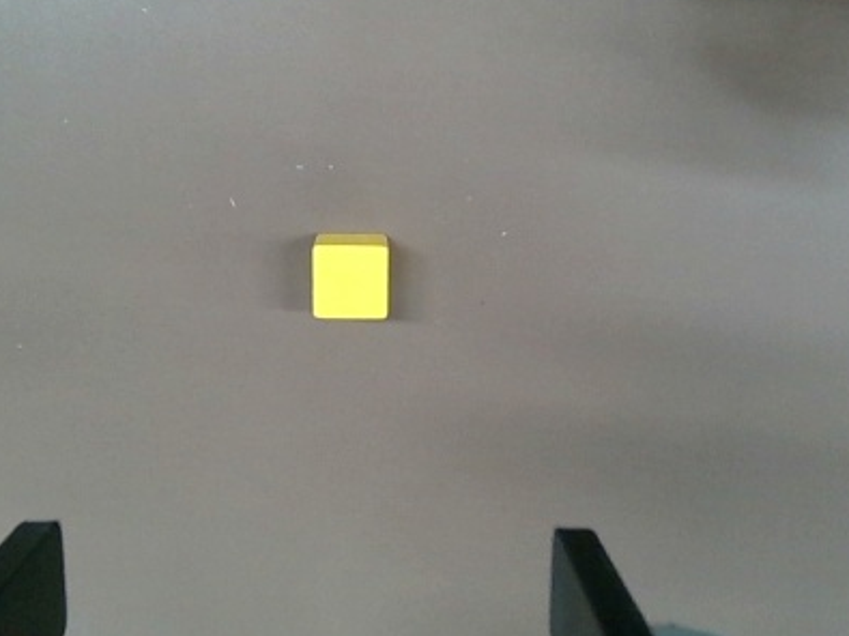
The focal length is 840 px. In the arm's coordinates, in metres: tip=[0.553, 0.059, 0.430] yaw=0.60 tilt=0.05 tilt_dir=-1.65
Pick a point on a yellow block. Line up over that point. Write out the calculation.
Yellow block: pixel (349, 263)
Spot straight below the gripper: (366, 247)
Error right in the image ~ -0.010 m
Error up in the image ~ -0.010 m
Image right, in the arm's axes = (cos(yaw), sin(yaw)) = (cos(0.60), sin(0.60)) = (0.825, 0.565)
Image up, in the arm's axes = (-sin(yaw), cos(yaw)) = (-0.565, 0.825)
Move = error right * image right + error up * image up = -0.010 * (0.825, 0.565) + (-0.010) * (-0.565, 0.825) = (-0.003, -0.014) m
Target = tip + move = (0.553, 0.059) + (-0.003, -0.014) = (0.550, 0.045) m
Length of the move = sqrt((-0.003)**2 + (-0.014)**2) = 0.014 m
Lined up before moving (within 0.02 m)? 0.014 < 0.02, so yes
